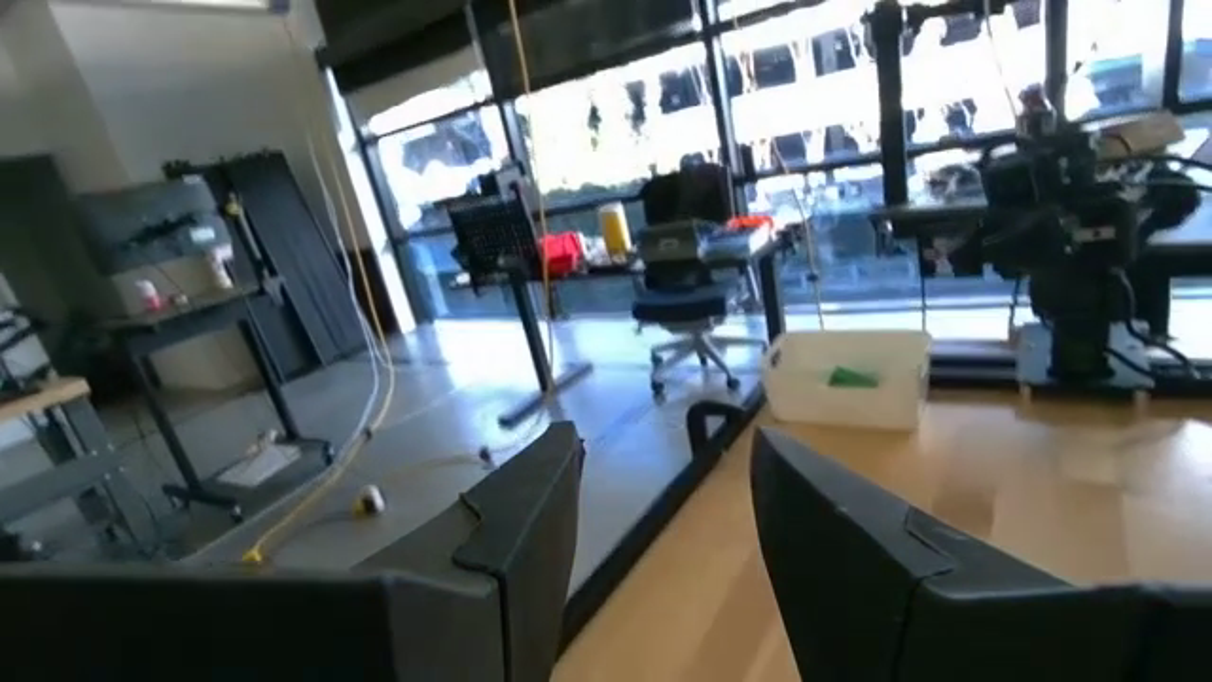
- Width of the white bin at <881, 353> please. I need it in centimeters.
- 19.1 cm wide.
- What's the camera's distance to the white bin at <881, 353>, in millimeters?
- It's 831 mm away.
